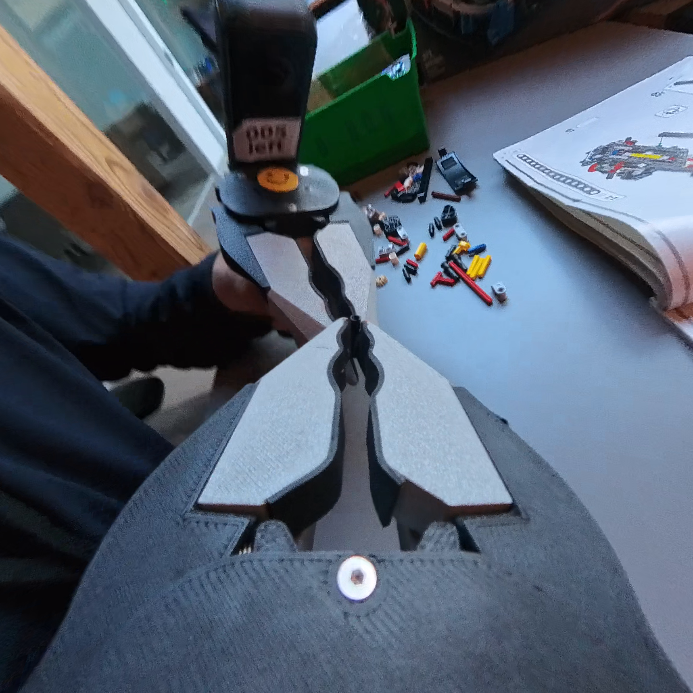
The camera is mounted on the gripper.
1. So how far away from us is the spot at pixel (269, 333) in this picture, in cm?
35.6 centimetres.
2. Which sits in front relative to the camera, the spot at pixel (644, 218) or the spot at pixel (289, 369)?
The spot at pixel (289, 369).
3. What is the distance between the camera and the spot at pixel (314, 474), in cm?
6.9 centimetres.
